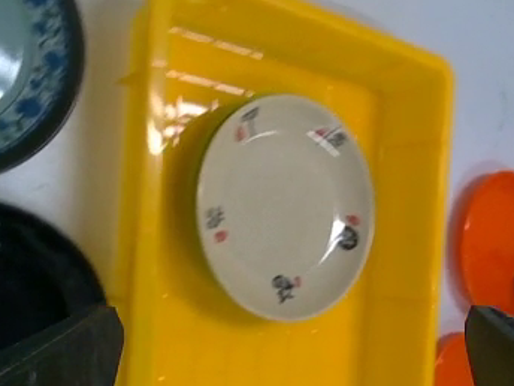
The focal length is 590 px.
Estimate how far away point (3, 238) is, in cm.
29.8
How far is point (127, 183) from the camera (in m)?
0.333
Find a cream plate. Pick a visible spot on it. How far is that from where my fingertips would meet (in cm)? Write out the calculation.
Where the fingertips would meet: pixel (290, 317), depth ≈ 14.9 cm
Cream plate: pixel (284, 189), depth ≈ 41.7 cm
Forward = object depth - fingertip depth = 41.7 - 14.9 = 26.8 cm
Right of the fingertips ≈ -1.5 cm
Down from the fingertips ≈ -6.2 cm
Distance = sqrt(forward^2 + right^2 + down^2) = sqrt(26.8^2 + (-1.5)^2 + (-6.2)^2) = 27.5 cm
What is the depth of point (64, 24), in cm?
31.5
